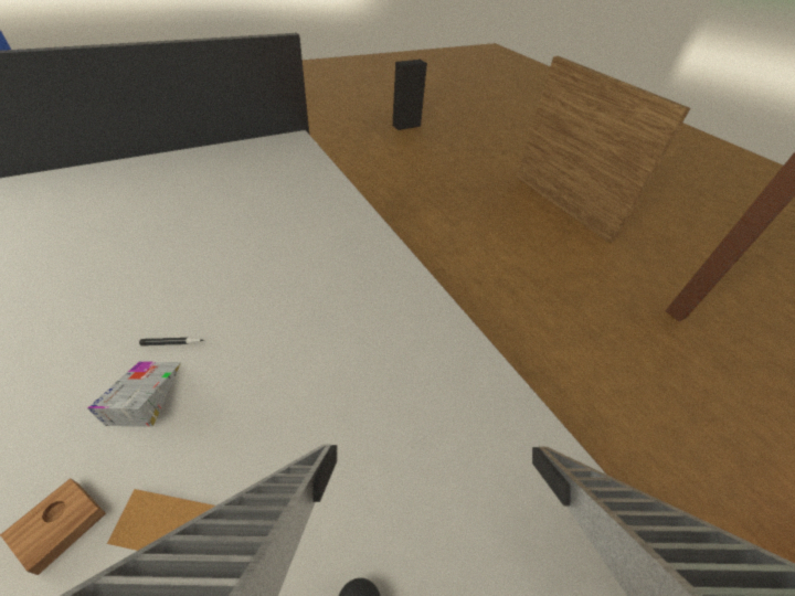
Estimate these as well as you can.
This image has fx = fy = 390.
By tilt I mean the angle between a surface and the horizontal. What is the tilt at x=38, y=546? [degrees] 0
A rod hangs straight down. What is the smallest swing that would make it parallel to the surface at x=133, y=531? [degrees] 80
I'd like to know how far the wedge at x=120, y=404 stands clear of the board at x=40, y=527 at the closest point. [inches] 2.7
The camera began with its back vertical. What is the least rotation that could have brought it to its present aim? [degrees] 46
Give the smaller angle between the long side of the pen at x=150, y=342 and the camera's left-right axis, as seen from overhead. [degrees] 5
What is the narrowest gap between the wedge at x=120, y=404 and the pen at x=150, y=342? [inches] 1.0
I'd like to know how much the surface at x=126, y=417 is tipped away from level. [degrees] 90
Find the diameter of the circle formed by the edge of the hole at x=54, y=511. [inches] 0.8
